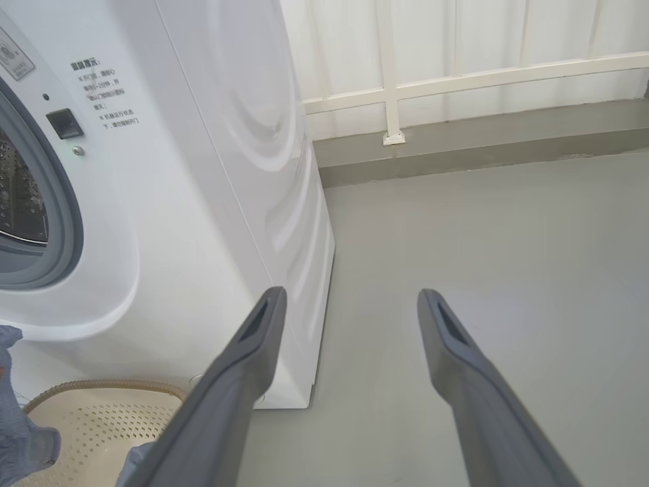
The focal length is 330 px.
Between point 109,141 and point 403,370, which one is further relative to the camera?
point 403,370

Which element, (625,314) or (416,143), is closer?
(625,314)

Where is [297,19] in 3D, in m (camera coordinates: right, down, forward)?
(-0.074, -0.610, 0.899)

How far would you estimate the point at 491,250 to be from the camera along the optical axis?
26.78 inches

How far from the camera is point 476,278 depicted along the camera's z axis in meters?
0.633

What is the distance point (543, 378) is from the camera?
1.495 ft

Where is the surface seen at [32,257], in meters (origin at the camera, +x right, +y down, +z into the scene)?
(-0.339, 0.016, 0.390)

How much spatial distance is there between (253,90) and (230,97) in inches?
2.47

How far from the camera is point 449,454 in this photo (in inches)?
16.21

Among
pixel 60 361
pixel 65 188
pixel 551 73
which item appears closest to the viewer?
pixel 65 188

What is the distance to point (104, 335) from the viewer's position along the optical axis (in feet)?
1.350

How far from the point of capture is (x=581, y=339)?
48.6cm

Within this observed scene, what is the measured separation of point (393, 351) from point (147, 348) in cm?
36.3

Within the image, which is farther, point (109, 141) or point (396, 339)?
point (396, 339)

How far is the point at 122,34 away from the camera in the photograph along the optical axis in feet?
0.673

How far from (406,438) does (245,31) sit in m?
0.537

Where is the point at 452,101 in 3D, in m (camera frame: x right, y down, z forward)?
(0.416, -0.462, 1.053)

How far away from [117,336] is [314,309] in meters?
0.279

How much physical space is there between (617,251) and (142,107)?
788 mm

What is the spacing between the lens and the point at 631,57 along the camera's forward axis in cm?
79.3

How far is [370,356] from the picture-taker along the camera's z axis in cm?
55.4

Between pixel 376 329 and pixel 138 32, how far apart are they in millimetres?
523

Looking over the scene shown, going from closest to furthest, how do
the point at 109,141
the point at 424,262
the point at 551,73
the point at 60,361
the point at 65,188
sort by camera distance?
1. the point at 109,141
2. the point at 65,188
3. the point at 60,361
4. the point at 424,262
5. the point at 551,73
